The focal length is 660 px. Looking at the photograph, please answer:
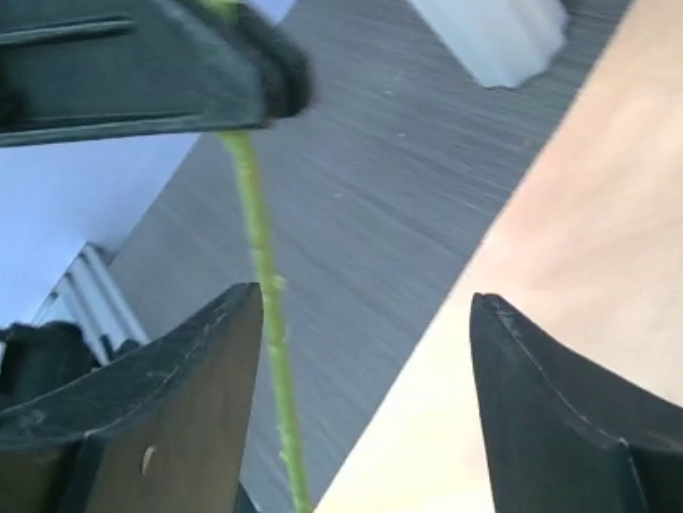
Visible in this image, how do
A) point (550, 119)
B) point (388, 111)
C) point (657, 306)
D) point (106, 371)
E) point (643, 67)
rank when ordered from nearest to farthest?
point (106, 371), point (657, 306), point (643, 67), point (550, 119), point (388, 111)

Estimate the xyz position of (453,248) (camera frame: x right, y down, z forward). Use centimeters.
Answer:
(7.7, -0.6, 44.8)

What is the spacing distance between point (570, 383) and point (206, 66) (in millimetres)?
93

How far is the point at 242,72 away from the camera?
0.13m

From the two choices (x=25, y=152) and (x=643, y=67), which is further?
(x=25, y=152)

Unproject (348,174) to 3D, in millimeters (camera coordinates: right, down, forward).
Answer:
(6, -70, 553)

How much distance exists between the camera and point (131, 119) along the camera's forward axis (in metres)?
0.14

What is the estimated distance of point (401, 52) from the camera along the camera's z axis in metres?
0.58

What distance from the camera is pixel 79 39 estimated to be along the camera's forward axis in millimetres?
145

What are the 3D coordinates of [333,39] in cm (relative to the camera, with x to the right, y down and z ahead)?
(-0.8, -22.1, 65.7)

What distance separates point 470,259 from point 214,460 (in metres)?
0.34

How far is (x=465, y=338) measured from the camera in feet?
1.35

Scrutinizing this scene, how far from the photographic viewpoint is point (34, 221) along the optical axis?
76.5cm

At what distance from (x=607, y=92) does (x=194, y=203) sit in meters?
0.43

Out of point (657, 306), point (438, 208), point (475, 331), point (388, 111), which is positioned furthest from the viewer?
point (388, 111)

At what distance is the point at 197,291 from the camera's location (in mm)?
625

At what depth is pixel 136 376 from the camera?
0.307 feet

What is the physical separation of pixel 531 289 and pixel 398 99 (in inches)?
9.06

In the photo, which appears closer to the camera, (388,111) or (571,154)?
(571,154)

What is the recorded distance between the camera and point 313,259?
53.7 centimetres

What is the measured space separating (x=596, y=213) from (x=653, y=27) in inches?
5.37

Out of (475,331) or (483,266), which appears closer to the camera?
(475,331)

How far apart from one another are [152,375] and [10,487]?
42 mm
